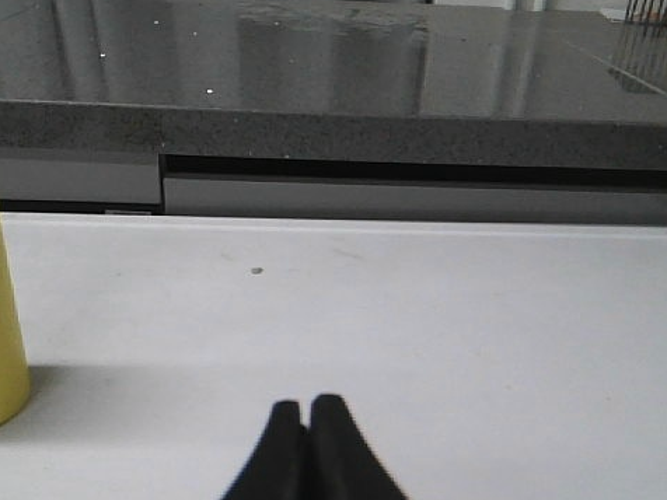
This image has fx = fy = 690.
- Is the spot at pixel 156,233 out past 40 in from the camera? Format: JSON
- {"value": false}
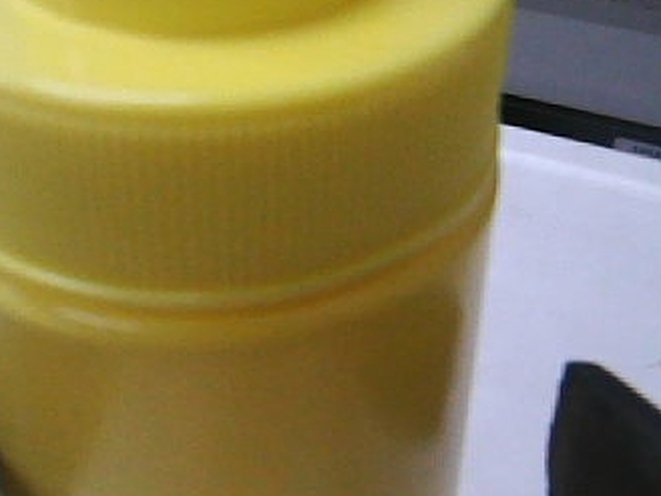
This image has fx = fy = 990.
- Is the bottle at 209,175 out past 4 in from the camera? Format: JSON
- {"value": false}
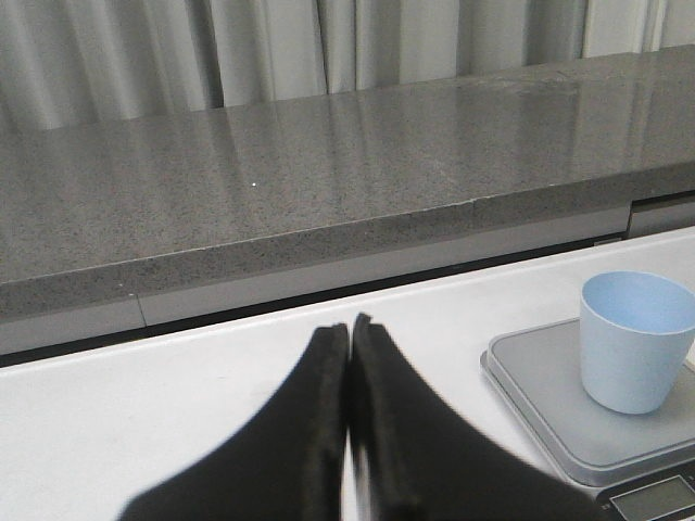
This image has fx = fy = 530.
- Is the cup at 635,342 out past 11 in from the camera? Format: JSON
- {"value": true}
